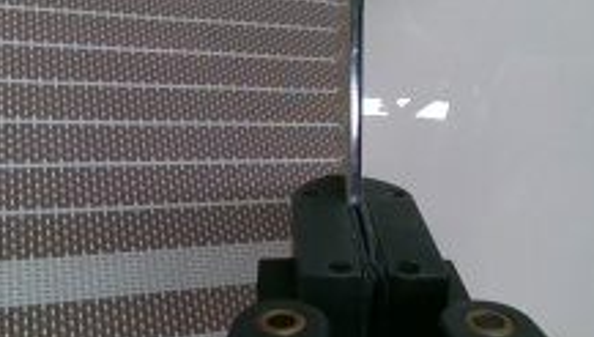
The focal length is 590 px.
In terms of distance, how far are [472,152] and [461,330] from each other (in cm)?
8.9

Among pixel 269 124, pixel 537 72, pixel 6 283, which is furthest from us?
pixel 269 124

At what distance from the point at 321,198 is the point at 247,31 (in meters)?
0.113

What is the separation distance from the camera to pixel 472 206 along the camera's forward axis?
15.1cm

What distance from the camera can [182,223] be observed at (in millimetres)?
159

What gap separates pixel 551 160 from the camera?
161mm

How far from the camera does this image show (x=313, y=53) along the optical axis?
0.208 m

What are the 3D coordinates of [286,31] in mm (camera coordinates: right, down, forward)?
(-4, -47, 208)

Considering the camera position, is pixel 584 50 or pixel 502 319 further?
pixel 584 50

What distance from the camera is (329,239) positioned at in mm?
87

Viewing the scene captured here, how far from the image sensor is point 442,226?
0.147 m

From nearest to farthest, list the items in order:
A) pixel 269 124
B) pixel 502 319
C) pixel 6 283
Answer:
pixel 502 319, pixel 6 283, pixel 269 124

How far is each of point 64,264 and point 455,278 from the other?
0.099 meters

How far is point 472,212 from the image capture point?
0.496ft

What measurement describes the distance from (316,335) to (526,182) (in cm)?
10.8

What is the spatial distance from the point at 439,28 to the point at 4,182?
0.378 feet

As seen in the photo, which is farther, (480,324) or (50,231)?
(50,231)

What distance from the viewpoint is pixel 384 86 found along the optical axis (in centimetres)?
14.2

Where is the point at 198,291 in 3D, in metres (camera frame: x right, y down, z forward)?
(-0.025, 0.032, 0.152)

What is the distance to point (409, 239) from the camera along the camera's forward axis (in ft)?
0.285

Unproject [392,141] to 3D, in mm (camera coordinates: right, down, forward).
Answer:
(23, -6, 142)

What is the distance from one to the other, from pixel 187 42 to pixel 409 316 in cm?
13.6
